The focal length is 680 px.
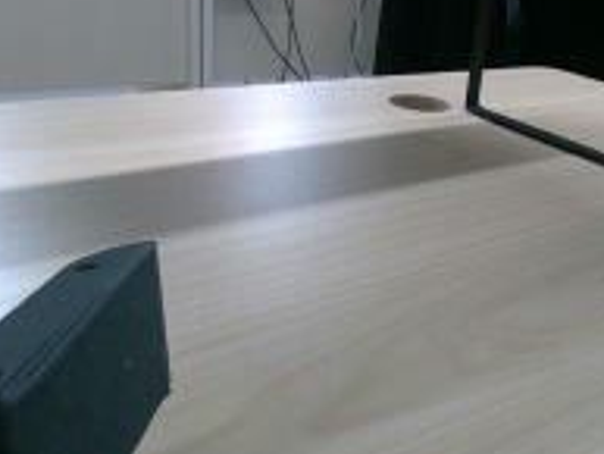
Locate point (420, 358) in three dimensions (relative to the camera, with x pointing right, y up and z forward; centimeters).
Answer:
(3.7, -4.1, 20.9)

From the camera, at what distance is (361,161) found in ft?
1.24

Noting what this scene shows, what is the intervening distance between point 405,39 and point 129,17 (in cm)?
64.0

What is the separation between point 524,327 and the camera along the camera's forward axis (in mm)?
227

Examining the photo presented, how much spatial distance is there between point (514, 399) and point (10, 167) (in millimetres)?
258

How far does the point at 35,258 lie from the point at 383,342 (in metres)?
0.13

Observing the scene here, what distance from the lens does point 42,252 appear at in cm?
26.3

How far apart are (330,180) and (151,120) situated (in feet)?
0.43

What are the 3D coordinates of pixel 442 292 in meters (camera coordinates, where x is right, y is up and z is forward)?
(0.052, -0.024, 0.247)

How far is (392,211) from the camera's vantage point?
31.4 cm

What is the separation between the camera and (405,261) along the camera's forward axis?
0.27m

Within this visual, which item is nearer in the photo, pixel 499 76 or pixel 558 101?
pixel 558 101

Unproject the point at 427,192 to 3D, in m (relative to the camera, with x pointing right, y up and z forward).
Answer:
(0.064, 0.017, 0.339)

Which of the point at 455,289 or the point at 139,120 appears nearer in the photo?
the point at 455,289

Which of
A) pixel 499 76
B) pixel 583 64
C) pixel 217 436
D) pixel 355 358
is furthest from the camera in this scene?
pixel 583 64

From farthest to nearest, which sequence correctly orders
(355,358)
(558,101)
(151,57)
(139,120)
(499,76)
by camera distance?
(151,57)
(499,76)
(558,101)
(139,120)
(355,358)

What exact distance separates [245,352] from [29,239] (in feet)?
0.36

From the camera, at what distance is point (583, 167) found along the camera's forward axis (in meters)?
0.39

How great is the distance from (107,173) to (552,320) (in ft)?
0.71

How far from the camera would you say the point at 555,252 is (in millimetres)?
282

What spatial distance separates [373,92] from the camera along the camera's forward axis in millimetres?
526

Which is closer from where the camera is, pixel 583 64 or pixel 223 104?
pixel 223 104

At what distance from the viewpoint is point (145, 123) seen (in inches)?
16.24
